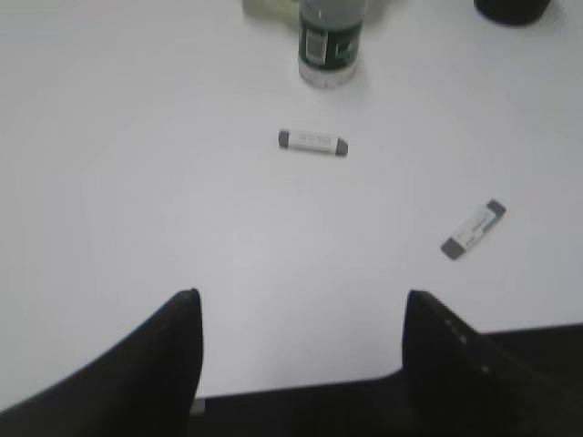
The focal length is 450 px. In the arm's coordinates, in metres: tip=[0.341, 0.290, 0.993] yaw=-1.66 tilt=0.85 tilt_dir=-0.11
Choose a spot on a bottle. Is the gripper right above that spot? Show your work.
Bottle: at (331, 23)
Where the gripper would land: (289, 399)
Offset right in the image ≈ 0.032 m
Offset up in the image ≈ 0.288 m
Image right, in the arm's axes = (cos(yaw), sin(yaw)) = (cos(-1.66), sin(-1.66)) = (-0.089, -0.996)
Image up, in the arm's axes = (-sin(yaw), cos(yaw)) = (0.996, -0.089)
Move = offset right · image right + offset up · image up = 0.032 · (-0.089, -0.996) + 0.288 · (0.996, -0.089) = (0.284, -0.058) m
Goal = tip + move = (0.341, 0.290) + (0.284, -0.058) = (0.625, 0.232) m
Length of the move = √(0.284² + (-0.058)²) = 0.290 m
Lined up (within 0.02 m)? 0.290 ≥ 0.02, so no
